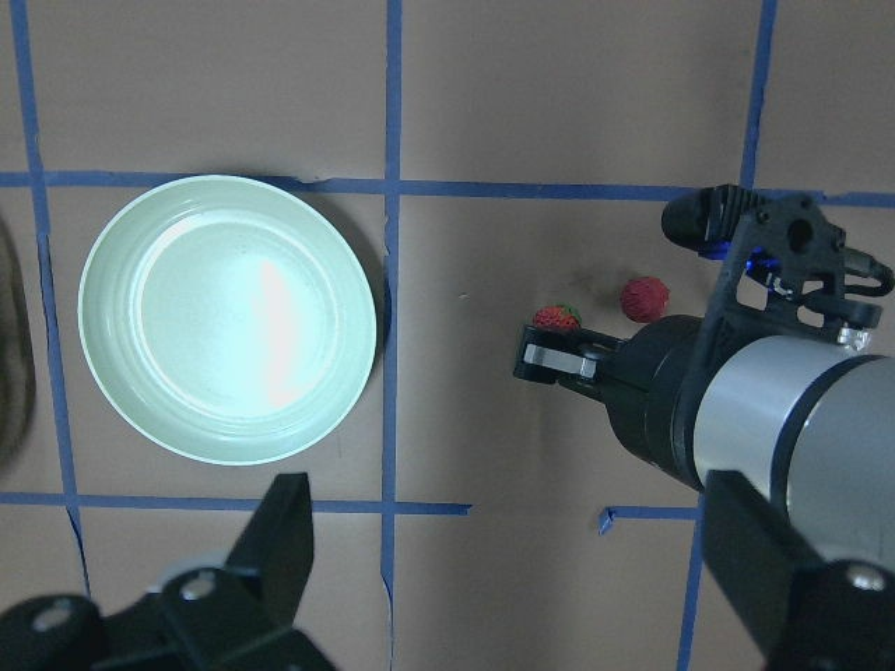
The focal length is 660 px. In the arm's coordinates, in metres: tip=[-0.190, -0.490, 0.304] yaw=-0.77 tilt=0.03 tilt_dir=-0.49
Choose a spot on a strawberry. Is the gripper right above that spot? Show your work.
Strawberry: at (561, 318)
Going straight down, the gripper lands at: (473, 303)
Offset right in the image ~ 0.057 m
Offset up in the image ~ -0.007 m
Image right, in the arm's axes = (cos(yaw), sin(yaw)) = (cos(-0.77), sin(-0.77)) = (0.718, -0.696)
Image up, in the arm's axes = (-sin(yaw), cos(yaw)) = (0.696, 0.718)
Move = offset right * image right + offset up * image up = 0.057 * (0.718, -0.696) + (-0.007) * (0.696, 0.718) = (0.036, -0.045) m
Goal = tip + move = (-0.190, -0.490) + (0.036, -0.045) = (-0.154, -0.535) m
Distance to move = sqrt(0.036**2 + (-0.045)**2) = 0.058 m
Lined up (within 0.02 m)? 0.058 >= 0.02, so no
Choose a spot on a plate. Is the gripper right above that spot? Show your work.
Plate: at (228, 315)
Going straight down, the gripper lands at: (473, 303)
Offset right in the image ~ -0.168 m
Offset up in the image ~ -0.005 m
Image right, in the arm's axes = (cos(yaw), sin(yaw)) = (cos(-0.77), sin(-0.77)) = (0.718, -0.696)
Image up, in the arm's axes = (-sin(yaw), cos(yaw)) = (0.696, 0.718)
Move = offset right * image right + offset up * image up = -0.168 * (0.718, -0.696) + (-0.005) * (0.696, 0.718) = (-0.124, 0.113) m
Goal = tip + move = (-0.190, -0.490) + (-0.124, 0.113) = (-0.314, -0.377) m
Distance to move = sqrt((-0.124)**2 + 0.113**2) = 0.168 m
Lined up (within 0.02 m)? 0.168 >= 0.02, so no
